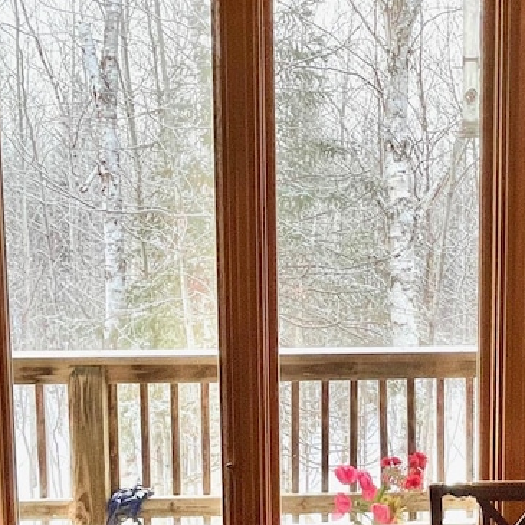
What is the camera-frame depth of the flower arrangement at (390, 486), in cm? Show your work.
Edges: (332, 474), (426, 474)
Actual size parallel to the image plane ~ 27.0 cm
Size in the image = 426 - 332 = 94 px
Focal length ~ 750 px
Distance from the camera = focal length * actual size / size in the image = 750 * 27.0 / 94 = 215.4 cm
